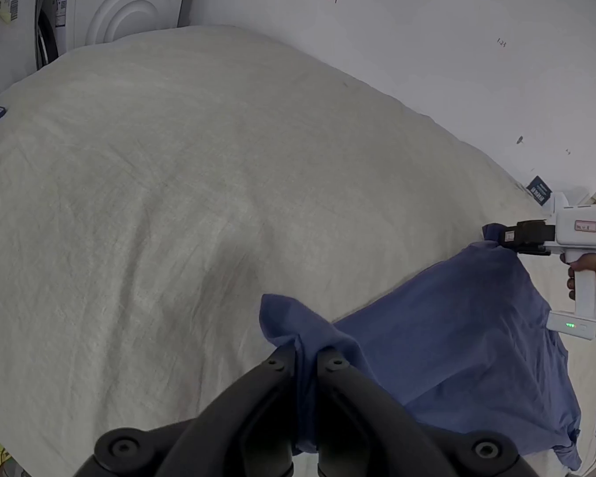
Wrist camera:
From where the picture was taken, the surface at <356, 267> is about 9.9 inches away.
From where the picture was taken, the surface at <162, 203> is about 8.6 inches away.
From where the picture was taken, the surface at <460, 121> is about 32.8 inches away.
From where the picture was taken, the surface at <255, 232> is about 9.2 inches away.
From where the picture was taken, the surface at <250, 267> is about 8.4 inches away.
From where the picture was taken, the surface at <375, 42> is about 29.0 inches away.
